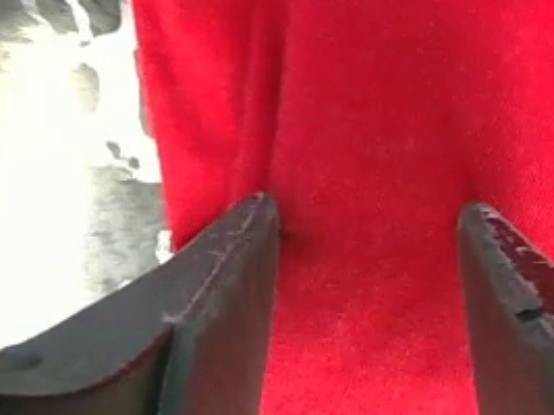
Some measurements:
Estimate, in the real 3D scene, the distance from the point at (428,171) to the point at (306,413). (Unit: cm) 5.8 centimetres
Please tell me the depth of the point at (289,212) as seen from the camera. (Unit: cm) 16.5 centimetres
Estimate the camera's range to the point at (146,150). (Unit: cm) 18.9 centimetres
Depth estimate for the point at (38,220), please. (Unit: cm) 19.4 centimetres
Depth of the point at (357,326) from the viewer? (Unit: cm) 17.2 centimetres
